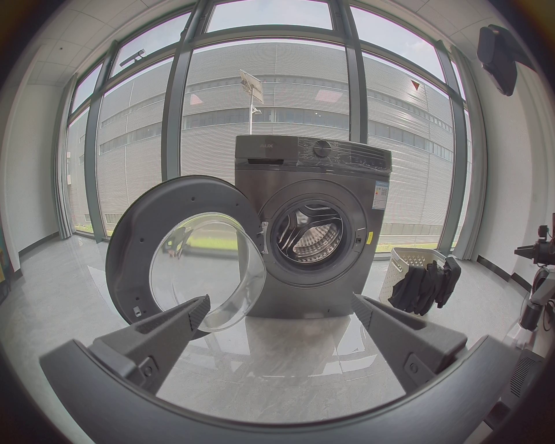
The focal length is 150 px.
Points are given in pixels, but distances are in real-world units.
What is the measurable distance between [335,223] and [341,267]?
0.197m

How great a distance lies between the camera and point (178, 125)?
0.996m

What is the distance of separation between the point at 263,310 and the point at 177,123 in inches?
59.29

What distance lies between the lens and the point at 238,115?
1.015 metres

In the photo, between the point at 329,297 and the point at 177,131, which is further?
the point at 177,131

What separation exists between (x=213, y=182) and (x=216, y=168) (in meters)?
0.934

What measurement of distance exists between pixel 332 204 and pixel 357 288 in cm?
43.6

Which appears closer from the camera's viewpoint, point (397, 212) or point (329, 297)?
point (329, 297)

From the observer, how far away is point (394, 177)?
1.088m

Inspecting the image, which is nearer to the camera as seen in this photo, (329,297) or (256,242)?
(256,242)

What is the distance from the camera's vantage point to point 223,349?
520mm

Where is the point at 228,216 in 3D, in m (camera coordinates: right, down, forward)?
(-0.127, -0.013, 0.385)

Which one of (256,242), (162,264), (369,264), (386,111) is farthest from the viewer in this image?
(386,111)

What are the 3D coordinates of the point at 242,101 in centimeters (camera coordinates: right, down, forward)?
(-27.2, -95.6, 98.2)

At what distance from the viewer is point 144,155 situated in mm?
1017

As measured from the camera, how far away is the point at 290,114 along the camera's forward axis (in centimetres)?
99.2

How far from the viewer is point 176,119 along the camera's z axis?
37.51 inches

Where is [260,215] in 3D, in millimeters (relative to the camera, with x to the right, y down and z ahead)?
(-60, -22, 547)

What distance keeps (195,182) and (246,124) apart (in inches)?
39.63

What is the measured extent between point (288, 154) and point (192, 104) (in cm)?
120.5

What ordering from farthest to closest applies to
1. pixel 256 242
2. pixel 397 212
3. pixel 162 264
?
pixel 397 212 → pixel 256 242 → pixel 162 264

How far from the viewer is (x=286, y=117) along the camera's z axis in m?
1.001

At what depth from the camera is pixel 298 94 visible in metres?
0.943
